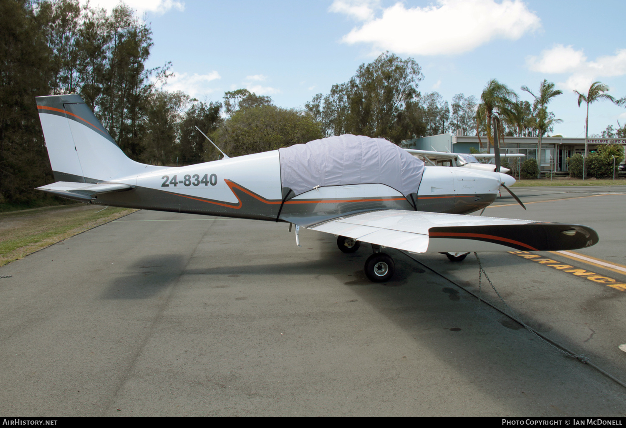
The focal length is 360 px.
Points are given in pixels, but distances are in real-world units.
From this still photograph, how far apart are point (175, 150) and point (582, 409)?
199 ft

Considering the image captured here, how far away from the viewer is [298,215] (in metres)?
6.85

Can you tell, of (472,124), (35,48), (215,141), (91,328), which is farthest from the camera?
(472,124)

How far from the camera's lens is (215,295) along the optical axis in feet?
18.1

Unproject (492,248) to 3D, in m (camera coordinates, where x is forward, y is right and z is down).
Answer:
(3.39, 1.69, 0.32)

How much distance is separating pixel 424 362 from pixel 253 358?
1687 millimetres

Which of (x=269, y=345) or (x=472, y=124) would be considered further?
(x=472, y=124)

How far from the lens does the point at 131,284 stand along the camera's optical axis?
20.1 feet

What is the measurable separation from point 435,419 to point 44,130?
7539 millimetres

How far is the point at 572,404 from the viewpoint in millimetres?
2783

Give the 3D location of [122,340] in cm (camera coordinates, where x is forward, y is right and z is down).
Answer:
(407, -215, 143)

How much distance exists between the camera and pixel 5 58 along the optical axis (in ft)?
57.4

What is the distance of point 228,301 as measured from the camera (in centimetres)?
524

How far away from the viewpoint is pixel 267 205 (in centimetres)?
678

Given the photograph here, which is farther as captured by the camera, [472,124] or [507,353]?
[472,124]

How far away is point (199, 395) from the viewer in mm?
3016

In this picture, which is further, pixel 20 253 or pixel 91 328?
pixel 20 253

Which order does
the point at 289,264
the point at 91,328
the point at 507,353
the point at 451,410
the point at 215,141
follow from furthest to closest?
the point at 215,141, the point at 289,264, the point at 91,328, the point at 507,353, the point at 451,410

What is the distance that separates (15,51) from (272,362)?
22.3 m

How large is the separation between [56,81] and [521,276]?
1126 inches

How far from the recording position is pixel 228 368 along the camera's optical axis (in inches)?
135

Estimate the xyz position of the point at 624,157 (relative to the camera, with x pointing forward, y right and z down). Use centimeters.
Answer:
(4444, 3843, -693)

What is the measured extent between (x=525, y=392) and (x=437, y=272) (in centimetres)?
363
